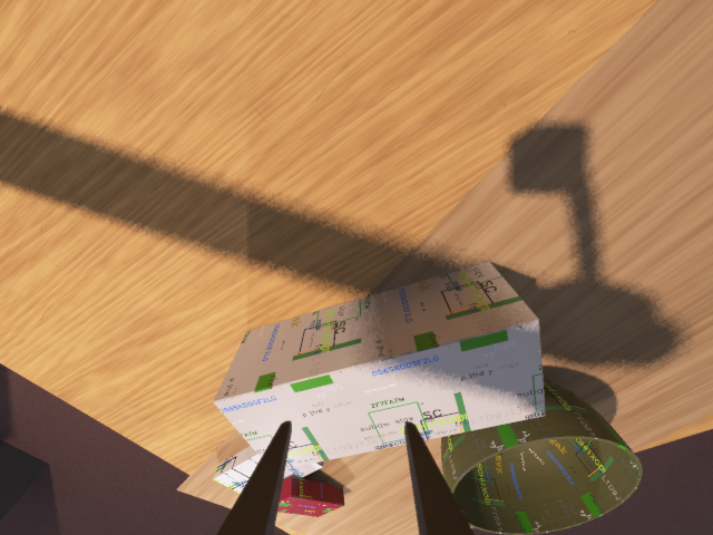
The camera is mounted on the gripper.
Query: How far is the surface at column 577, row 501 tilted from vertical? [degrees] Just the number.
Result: 2
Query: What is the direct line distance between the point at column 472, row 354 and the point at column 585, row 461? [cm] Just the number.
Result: 21
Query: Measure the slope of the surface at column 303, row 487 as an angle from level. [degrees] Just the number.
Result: 90
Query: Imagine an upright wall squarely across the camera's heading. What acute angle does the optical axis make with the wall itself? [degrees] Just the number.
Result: 28
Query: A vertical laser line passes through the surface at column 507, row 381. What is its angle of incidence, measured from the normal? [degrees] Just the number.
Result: 0
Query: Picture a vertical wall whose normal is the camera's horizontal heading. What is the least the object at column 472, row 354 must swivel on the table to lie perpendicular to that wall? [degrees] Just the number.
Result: 71
